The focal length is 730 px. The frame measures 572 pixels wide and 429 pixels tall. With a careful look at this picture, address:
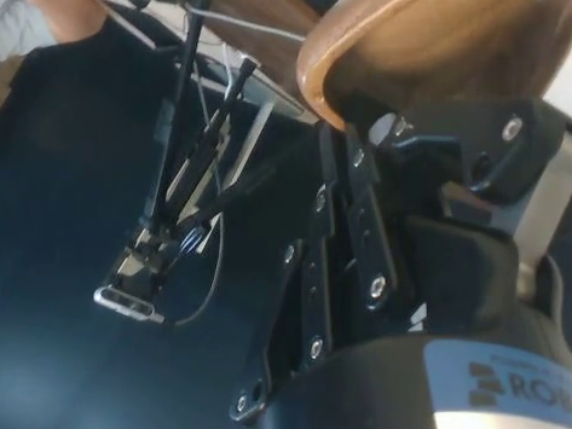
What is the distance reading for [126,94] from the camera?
101.87 inches

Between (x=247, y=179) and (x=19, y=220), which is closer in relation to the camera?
(x=247, y=179)

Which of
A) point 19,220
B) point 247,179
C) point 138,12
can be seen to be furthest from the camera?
point 19,220

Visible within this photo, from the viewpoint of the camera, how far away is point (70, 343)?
7.007 feet

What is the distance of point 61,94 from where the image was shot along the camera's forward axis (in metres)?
2.894

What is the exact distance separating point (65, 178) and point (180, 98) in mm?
1697

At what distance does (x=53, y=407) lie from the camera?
6.747 feet

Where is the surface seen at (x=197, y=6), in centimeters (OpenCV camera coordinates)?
(-11.8, -27.8, 99.0)

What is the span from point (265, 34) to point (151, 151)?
136.8 cm

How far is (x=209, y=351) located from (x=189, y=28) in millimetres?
977

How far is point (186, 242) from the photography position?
1057 mm

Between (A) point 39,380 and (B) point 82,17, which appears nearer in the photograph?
(B) point 82,17

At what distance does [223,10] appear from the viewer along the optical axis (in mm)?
1041

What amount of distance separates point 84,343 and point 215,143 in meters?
1.174

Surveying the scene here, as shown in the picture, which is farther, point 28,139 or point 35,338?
point 28,139

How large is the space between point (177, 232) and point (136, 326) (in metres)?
0.998

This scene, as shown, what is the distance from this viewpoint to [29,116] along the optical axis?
117.43 inches

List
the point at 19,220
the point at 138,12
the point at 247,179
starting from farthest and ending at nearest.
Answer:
the point at 19,220 > the point at 138,12 > the point at 247,179

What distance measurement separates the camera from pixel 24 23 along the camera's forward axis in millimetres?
1791

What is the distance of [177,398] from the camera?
178.5cm

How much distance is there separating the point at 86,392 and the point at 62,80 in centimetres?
142.8

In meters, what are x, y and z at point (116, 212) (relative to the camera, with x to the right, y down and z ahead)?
(-0.533, -0.008, 2.302)

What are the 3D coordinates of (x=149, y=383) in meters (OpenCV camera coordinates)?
(-0.350, 0.434, 1.868)
